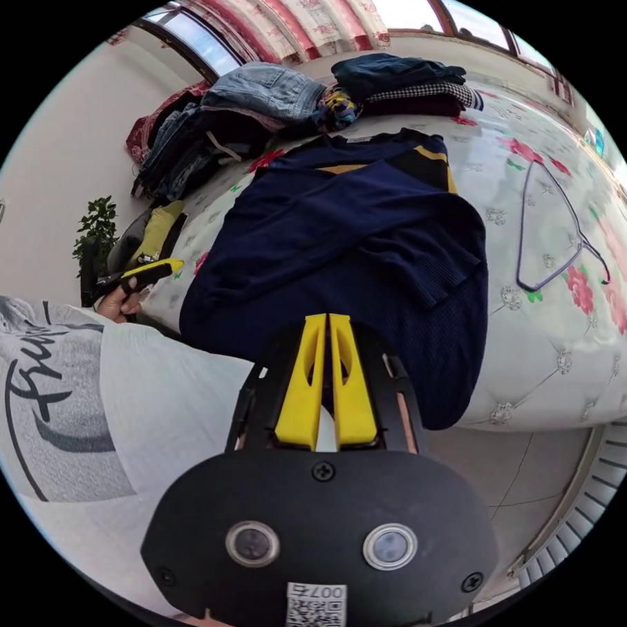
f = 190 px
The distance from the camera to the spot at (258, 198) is 44.1 centimetres.
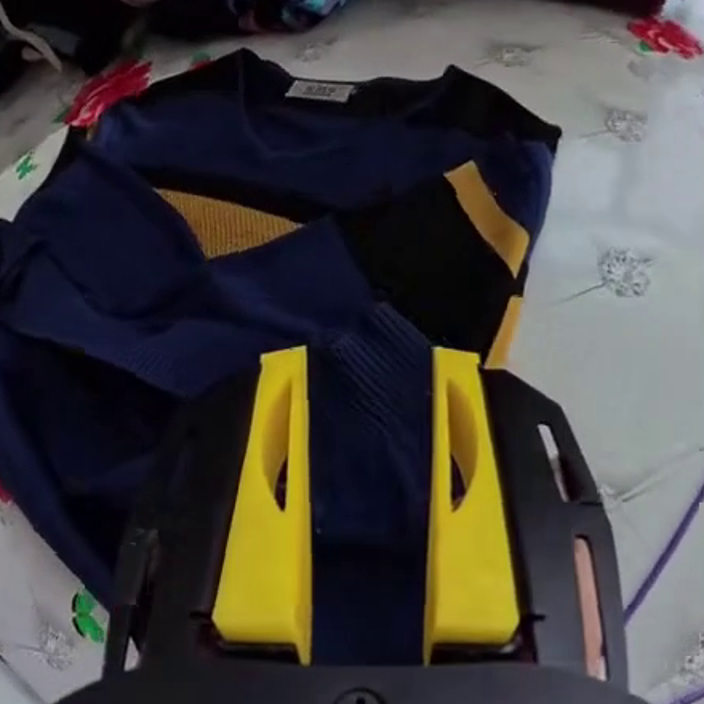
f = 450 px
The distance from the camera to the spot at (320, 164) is 35.5 centimetres.
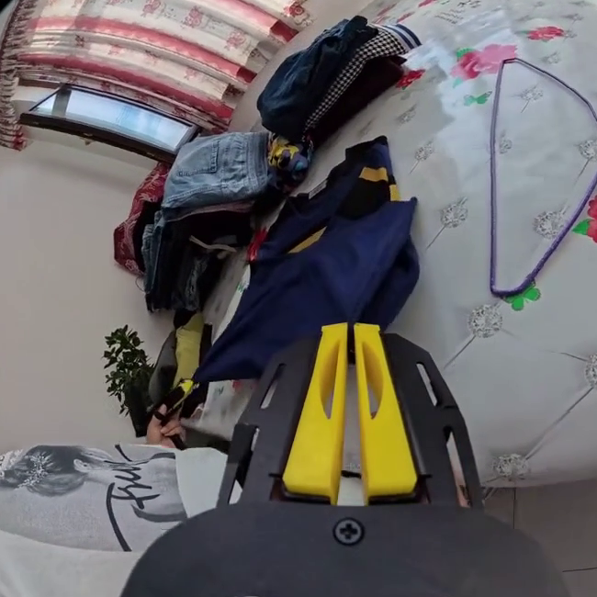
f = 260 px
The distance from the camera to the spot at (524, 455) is 14.5 centimetres.
